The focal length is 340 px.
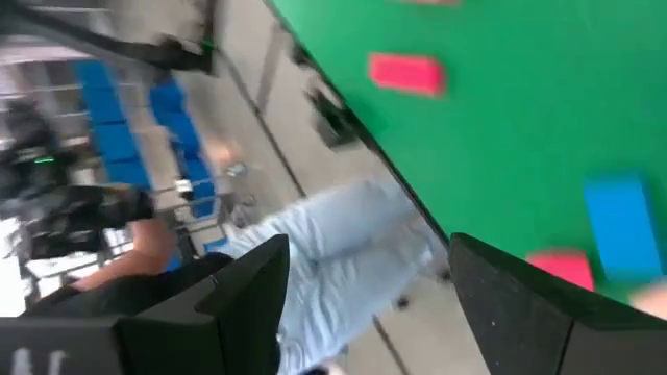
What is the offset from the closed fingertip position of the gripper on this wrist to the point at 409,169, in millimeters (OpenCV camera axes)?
(71, -39, 255)

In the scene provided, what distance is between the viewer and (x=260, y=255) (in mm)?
86

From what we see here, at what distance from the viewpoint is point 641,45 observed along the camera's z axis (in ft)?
0.622

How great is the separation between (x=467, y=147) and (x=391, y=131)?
9.4cm

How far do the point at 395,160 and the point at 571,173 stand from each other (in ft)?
0.570

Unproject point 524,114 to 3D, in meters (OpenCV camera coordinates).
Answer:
(0.144, -0.056, 0.251)

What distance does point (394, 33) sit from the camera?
0.330 meters

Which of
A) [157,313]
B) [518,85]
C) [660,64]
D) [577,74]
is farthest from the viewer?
[518,85]

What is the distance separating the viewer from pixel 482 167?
293mm

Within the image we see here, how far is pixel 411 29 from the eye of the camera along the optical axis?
313mm

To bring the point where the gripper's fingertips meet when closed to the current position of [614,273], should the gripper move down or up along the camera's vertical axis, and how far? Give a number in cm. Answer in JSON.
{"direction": "down", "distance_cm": 3.9}

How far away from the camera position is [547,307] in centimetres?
6.2

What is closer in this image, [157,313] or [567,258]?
[157,313]

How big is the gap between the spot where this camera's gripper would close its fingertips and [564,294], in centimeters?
5.6

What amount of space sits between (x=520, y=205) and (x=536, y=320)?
0.784 feet

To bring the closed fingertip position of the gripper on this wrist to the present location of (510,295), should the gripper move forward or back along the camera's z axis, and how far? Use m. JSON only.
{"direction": "back", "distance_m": 0.036}

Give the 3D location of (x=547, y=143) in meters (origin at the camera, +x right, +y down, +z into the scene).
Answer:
(0.157, -0.033, 0.244)

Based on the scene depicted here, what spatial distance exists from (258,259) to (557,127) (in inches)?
9.53

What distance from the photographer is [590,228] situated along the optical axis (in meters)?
0.237

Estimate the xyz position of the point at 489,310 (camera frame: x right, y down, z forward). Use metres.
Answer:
(0.038, 0.030, 0.081)

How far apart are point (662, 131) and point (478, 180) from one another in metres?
0.126

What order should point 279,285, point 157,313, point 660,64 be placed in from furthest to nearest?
point 660,64 → point 279,285 → point 157,313

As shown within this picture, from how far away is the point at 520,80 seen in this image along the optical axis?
0.810 ft

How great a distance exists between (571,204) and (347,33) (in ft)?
0.935

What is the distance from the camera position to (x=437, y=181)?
1.110 ft

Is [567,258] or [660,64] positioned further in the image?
[567,258]

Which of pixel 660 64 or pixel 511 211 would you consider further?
pixel 511 211
